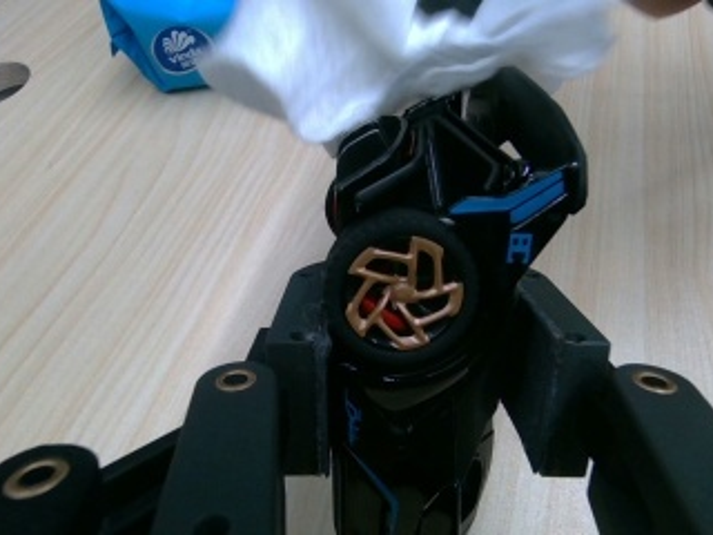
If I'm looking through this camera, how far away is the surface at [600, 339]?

Around 72 mm

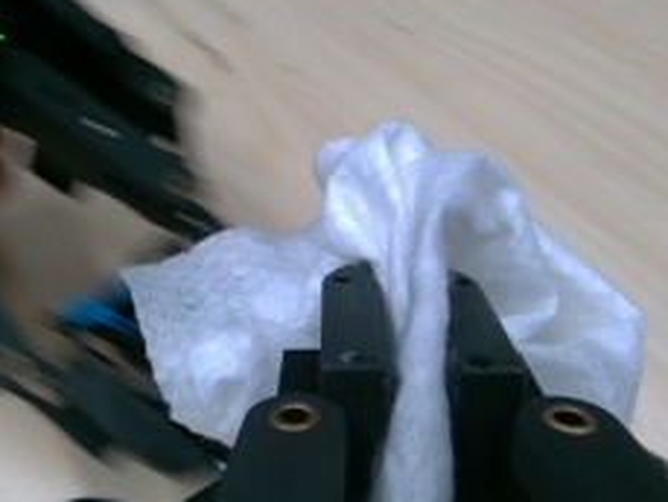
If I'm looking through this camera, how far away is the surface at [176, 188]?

Around 150 mm

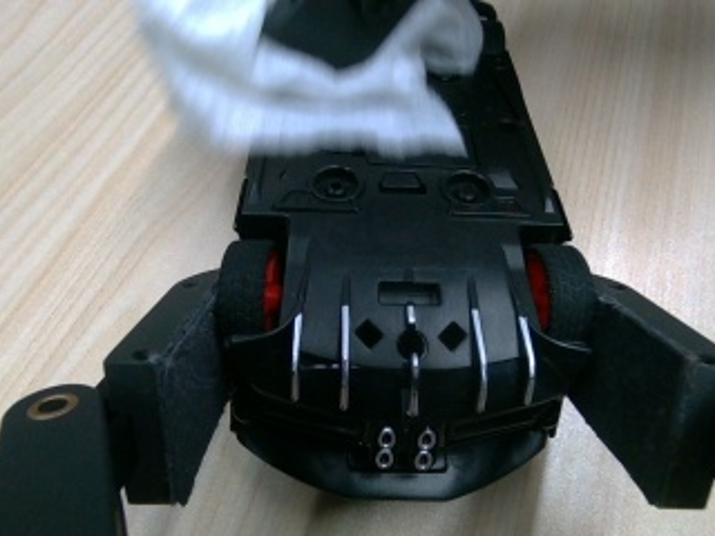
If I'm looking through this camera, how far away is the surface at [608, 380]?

Around 77 mm

